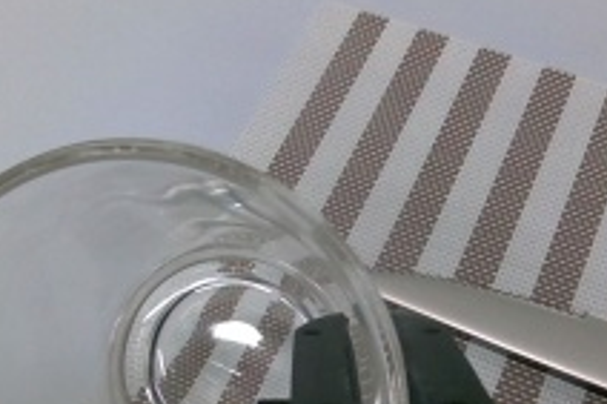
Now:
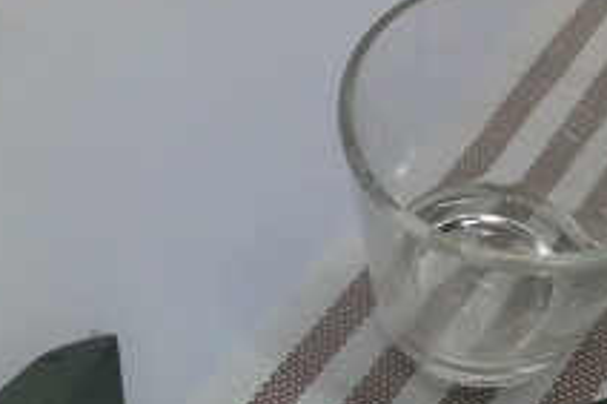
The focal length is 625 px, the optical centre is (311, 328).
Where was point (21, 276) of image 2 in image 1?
out of view
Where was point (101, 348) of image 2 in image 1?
on the gripper
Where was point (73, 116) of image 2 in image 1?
out of view
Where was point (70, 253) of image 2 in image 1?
out of view
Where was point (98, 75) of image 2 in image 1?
out of view
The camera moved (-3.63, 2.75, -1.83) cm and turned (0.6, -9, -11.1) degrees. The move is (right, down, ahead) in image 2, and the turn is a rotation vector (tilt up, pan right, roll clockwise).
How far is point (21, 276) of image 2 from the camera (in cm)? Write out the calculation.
In image 1: out of view, so can't triangulate
Depth: about 22.1 cm
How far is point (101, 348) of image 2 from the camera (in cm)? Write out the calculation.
In image 1: it moves with the camera, so can't triangulate
Depth: about 9.0 cm
